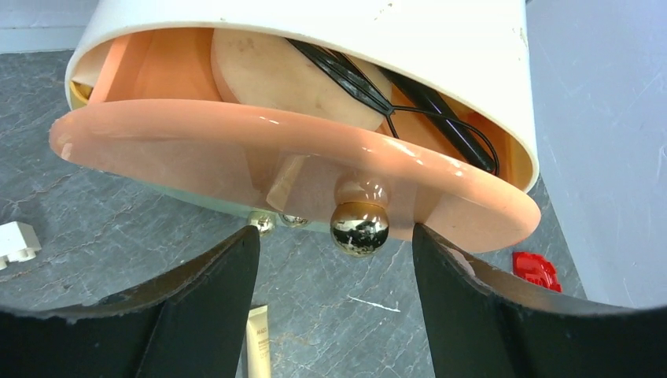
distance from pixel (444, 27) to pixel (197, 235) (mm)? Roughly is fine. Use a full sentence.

Taking depth into account, pixel (444, 27) and pixel (197, 235) are 262 millimetres apart.

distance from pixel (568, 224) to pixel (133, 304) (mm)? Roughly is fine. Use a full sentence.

Taking depth into account, pixel (568, 224) and pixel (133, 304) are 644 millimetres apart.

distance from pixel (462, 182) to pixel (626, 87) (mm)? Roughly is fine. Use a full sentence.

Taking depth into account, pixel (462, 182) and pixel (626, 87) are 525 millimetres apart.

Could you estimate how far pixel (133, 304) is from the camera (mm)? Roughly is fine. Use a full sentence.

The camera's distance to pixel (133, 304) comes out to 68 millimetres.

